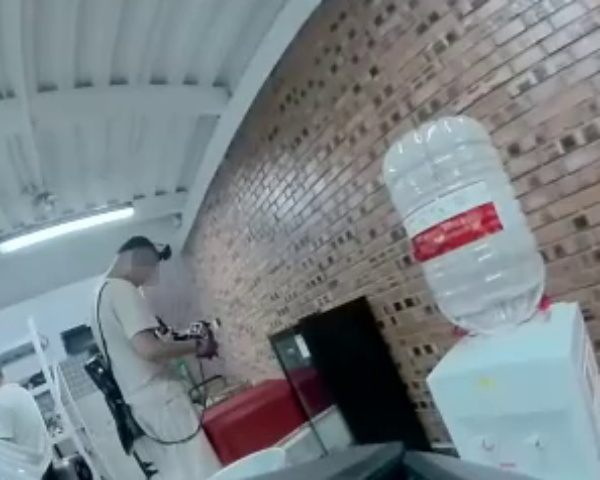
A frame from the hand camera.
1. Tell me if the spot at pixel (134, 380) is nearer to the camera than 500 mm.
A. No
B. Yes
A.
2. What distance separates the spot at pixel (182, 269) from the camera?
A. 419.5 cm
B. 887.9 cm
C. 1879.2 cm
A.
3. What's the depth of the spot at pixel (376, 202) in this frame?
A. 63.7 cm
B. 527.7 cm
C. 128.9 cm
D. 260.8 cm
C.
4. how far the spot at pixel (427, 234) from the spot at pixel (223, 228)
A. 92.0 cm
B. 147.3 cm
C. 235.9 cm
C.
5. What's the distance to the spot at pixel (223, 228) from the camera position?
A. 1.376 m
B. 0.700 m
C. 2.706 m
C.
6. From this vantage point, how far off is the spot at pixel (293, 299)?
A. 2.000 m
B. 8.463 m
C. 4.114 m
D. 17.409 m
A.
